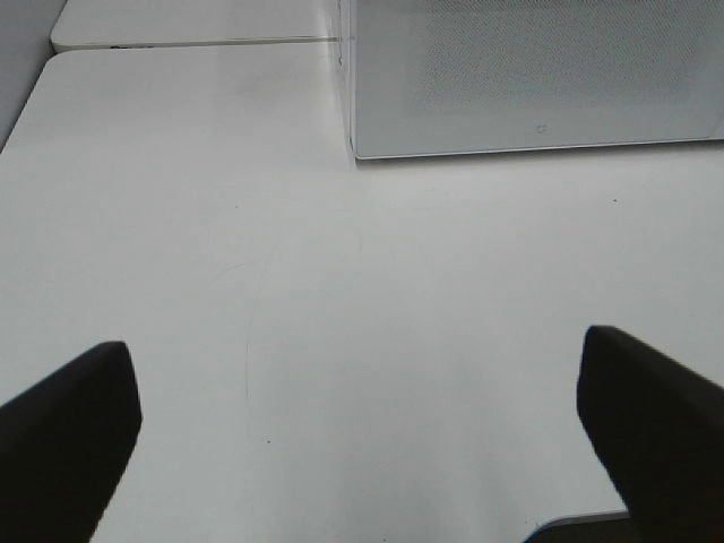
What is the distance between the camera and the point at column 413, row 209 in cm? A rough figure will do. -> 50 centimeters from the camera.
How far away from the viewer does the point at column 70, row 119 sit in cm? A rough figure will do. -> It's 59 centimeters away.
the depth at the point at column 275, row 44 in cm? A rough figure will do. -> Estimated at 69 centimeters.
